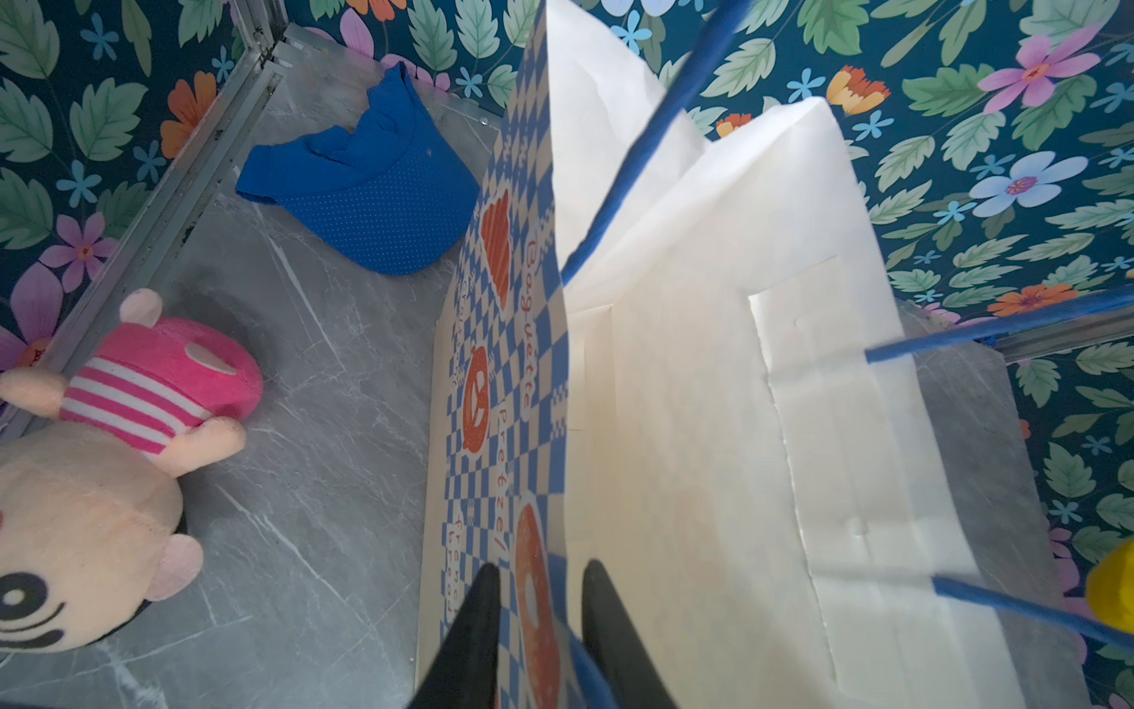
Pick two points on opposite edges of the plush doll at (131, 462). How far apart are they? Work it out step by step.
Actual size ≈ 18.0 cm
Opposite edges: (131, 294), (131, 618)
Size in pixels = 618 − 294 = 324 px
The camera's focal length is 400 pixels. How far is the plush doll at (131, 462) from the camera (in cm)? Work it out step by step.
Depth = focal length × actual size / size in pixels = 400 × 18.0 / 324 = 22.2 cm
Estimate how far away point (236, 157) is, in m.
0.37
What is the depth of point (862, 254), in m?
0.15
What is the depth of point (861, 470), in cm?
14.3
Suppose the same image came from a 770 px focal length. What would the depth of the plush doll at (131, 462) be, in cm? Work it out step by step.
Depth = focal length × actual size / size in pixels = 770 × 18.0 / 324 = 42.8 cm
